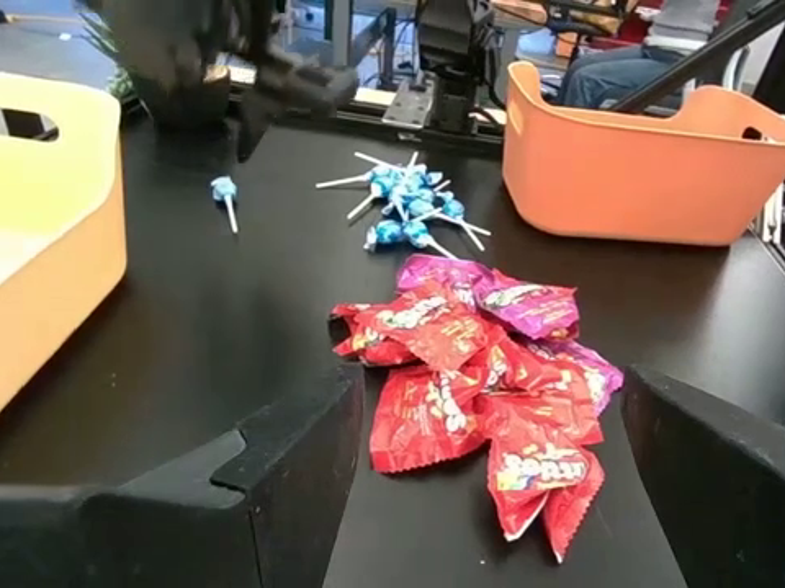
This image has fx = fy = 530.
Do you know how far the fingertips are from the lollipop at pixel [414, 229], in centimetres? Leave out the unit.

36.1

Do you know how far the fingertips are from the yellow bin at pixel [22, 221], in centimetres? Leave out the unit.

42.6

Do you know how far the fingertips are from the purple packet at pixel [533, 307], in centimetres? Leave out the unit.

25.8

